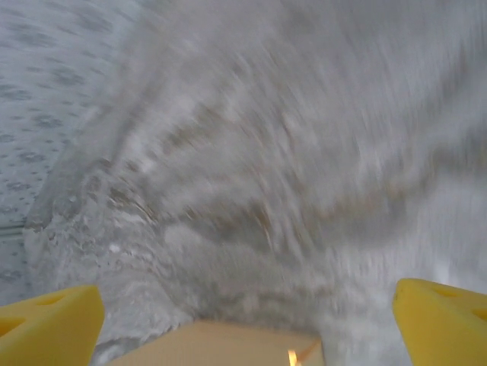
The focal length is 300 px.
**Question:** How far left/right must the TCP travel to sit in line with the paper box at (205, 343)?
**Answer:** 3.6 cm left

**Question:** By how much should the gripper move forward to bring its tips level with the paper box at (205, 343)?
**Answer:** About 11.0 cm

**Question:** In the camera on the hand, the paper box at (205, 343) is how much up or down from the gripper center line?
**Answer:** 17.2 cm down

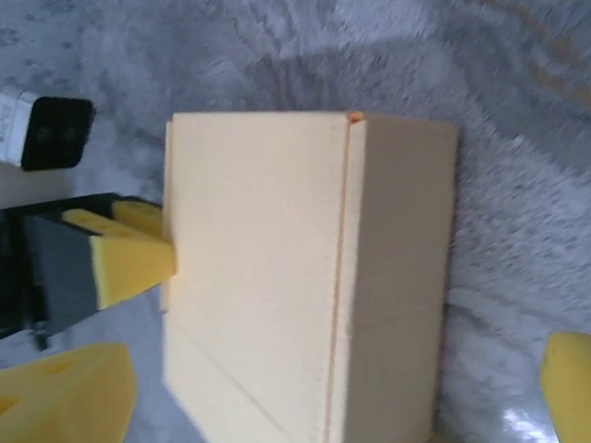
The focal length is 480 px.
**Question:** How far left/right must the TCP travel to sit in line with the box at (309, 220)?
**Answer:** 0.7 cm left

**Question:** By how much should the gripper move forward to bring its tips level with the box at (309, 220)?
**Answer:** About 5.4 cm

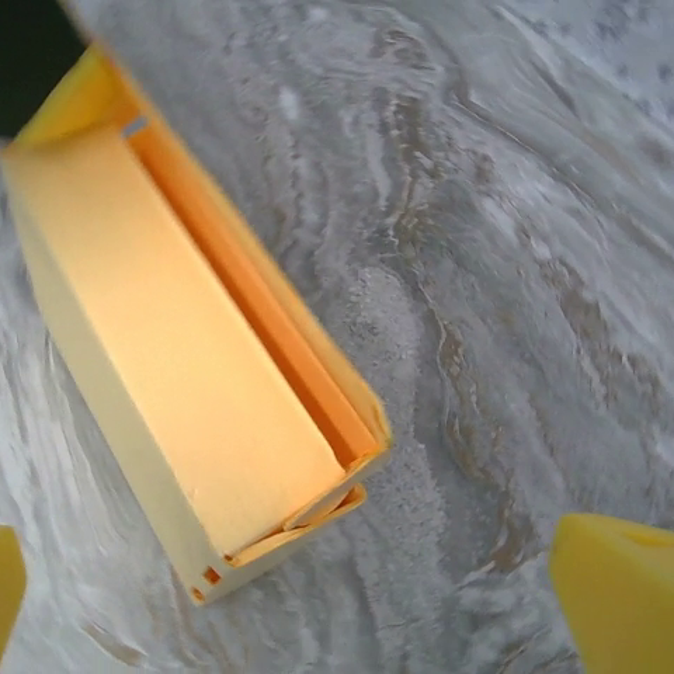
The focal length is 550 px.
**Question:** How far left/right must the TCP travel to sit in line with the box at (245, 431)?
**Answer:** 1.0 cm left

**Question:** By how much should the gripper move forward to bring its tips level with the box at (245, 431)?
**Answer:** About 5.0 cm

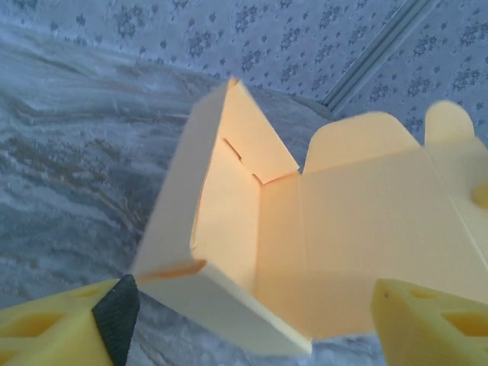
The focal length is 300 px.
**Question:** How far left/right must the TCP travel to sit in line with the paper box at (270, 253)?
**Answer:** 1.4 cm right

**Question:** By how much should the gripper move forward to bring its tips level with the paper box at (270, 253)?
**Answer:** About 10.9 cm

